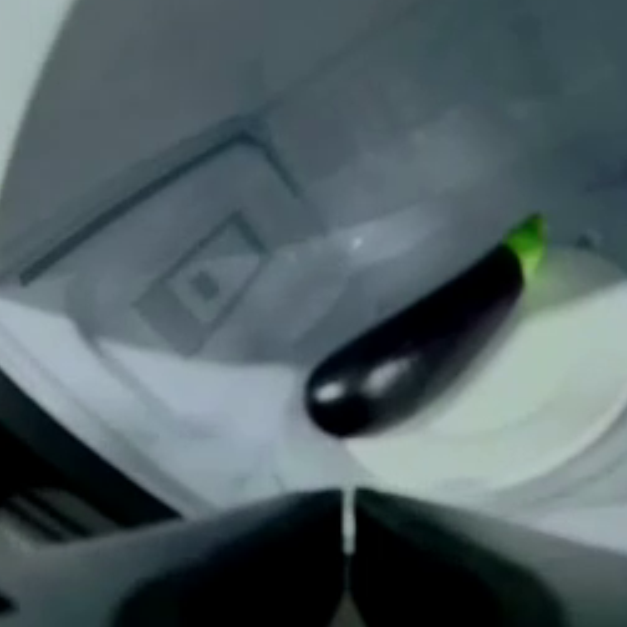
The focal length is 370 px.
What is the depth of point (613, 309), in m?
0.14
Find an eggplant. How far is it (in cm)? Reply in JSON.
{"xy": [374, 381], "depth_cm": 15.0}
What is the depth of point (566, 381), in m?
0.14
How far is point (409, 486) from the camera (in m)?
0.14
